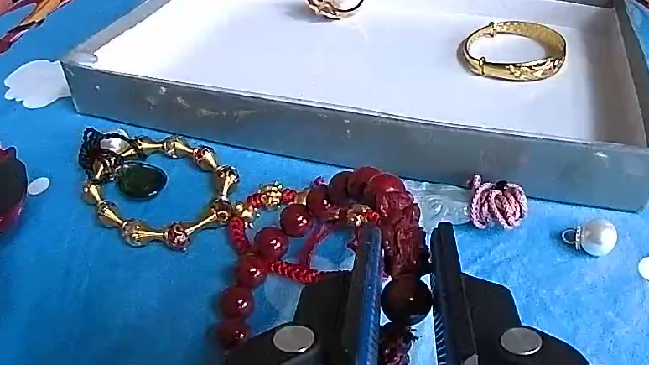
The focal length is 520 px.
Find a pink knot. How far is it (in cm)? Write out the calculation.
Pixel: (503, 205)
Opposite edges: (470, 202), (527, 202)
Size in pixels = 527 - 470 = 57 px
Real size ≈ 2.1 cm
Distance from the camera = focal length · real size / size in pixels = 520 · 2.1 / 57 = 19.2 cm
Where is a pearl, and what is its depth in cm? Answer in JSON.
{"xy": [596, 235], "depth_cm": 17.2}
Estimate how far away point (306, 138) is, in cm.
21.0
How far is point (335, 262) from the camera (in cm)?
17.5
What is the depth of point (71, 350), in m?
0.136
